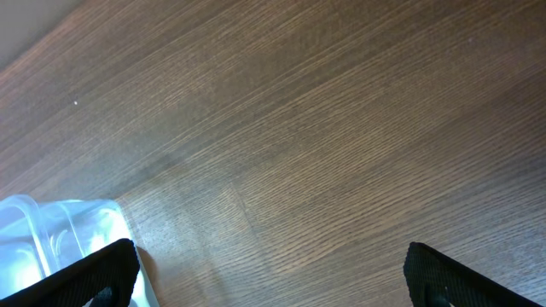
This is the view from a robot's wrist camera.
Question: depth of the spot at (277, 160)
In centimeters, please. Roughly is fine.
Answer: Roughly 27 centimeters.

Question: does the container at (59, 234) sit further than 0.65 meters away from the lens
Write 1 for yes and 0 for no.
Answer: 0

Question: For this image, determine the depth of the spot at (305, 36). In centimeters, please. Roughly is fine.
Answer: Roughly 27 centimeters.

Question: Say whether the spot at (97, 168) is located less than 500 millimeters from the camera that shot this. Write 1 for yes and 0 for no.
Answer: 1

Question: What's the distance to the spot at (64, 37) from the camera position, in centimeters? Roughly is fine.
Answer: Roughly 34 centimeters.

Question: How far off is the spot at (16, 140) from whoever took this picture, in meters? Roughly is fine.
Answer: Roughly 0.35 meters.

